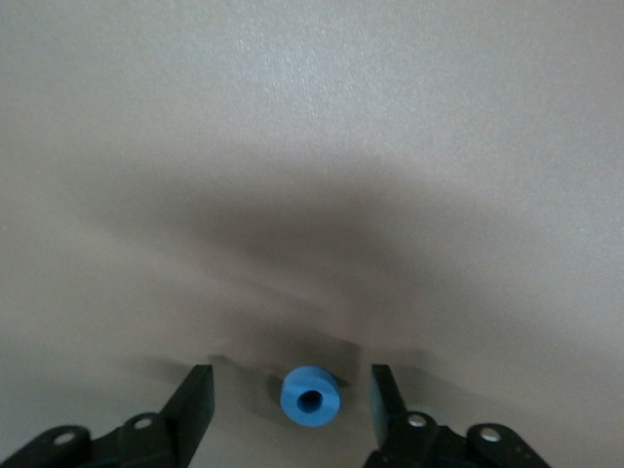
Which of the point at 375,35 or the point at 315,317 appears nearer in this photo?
the point at 375,35

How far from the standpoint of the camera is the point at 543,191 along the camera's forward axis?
14.5 cm

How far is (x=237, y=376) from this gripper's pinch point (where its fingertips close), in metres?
0.024

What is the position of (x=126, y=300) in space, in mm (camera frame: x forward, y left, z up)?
(159, 80, -26)

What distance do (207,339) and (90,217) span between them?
0.226 feet

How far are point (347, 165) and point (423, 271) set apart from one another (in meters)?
0.053

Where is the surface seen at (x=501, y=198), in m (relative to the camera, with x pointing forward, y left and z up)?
(0.146, -0.072, 0.015)

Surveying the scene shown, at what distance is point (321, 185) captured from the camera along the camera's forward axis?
0.146 meters

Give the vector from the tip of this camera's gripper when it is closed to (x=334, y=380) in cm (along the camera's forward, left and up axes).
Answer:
(0.1, -1.9, 0.0)

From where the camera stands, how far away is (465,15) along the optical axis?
13.1 centimetres

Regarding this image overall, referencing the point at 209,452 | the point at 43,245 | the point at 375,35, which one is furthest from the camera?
the point at 209,452

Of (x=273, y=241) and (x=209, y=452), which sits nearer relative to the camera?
(x=273, y=241)

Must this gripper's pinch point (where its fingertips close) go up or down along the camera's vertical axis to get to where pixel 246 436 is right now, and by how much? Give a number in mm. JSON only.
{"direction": "down", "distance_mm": 29}

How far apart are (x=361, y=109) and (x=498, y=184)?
60mm

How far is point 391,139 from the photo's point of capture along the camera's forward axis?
0.141 metres

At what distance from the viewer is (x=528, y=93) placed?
0.136 meters

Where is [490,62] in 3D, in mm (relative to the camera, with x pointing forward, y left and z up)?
(134, -63, 63)

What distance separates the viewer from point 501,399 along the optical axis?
0.166m

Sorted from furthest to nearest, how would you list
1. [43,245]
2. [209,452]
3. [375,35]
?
[209,452] > [43,245] > [375,35]

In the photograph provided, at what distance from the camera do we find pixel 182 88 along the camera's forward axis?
138 millimetres

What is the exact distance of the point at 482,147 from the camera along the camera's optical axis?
0.141 meters

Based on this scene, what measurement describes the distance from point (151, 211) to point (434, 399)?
0.475 feet

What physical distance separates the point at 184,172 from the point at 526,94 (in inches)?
5.13

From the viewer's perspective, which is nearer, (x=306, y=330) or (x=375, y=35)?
(x=375, y=35)

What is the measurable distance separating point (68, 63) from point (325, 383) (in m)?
0.159

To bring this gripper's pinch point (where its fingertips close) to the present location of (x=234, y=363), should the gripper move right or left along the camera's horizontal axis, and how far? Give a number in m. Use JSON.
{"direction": "left", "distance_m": 0.025}

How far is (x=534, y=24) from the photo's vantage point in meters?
0.131
